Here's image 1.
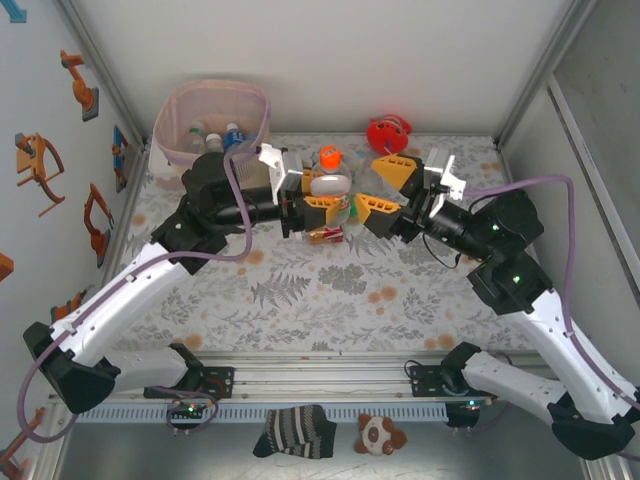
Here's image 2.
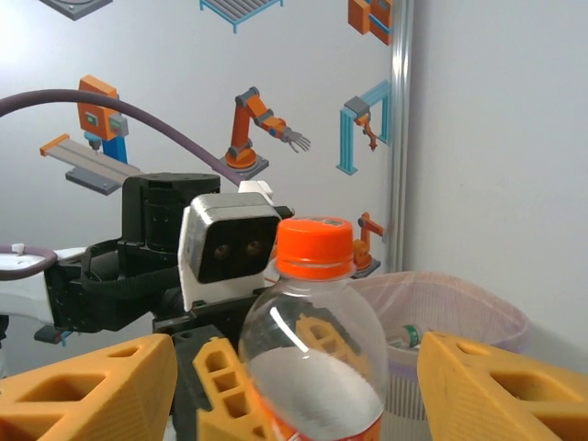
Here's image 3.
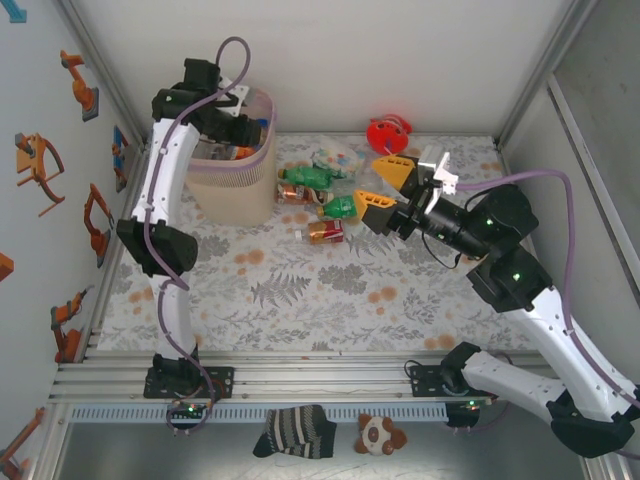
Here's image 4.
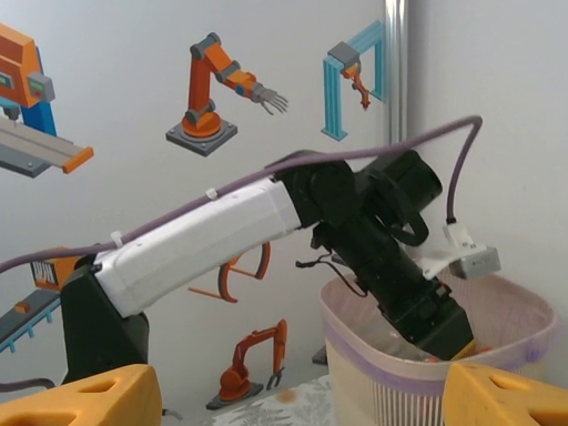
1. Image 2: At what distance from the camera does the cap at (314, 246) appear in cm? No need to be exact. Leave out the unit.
13
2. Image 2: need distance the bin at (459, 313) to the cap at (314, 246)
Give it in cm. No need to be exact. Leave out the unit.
59
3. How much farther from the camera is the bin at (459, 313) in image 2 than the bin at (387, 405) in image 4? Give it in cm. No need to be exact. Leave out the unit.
18
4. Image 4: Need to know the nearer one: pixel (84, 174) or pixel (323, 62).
pixel (84, 174)
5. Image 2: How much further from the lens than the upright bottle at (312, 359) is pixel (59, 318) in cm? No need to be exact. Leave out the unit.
17
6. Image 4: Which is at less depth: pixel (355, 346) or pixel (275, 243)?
pixel (355, 346)
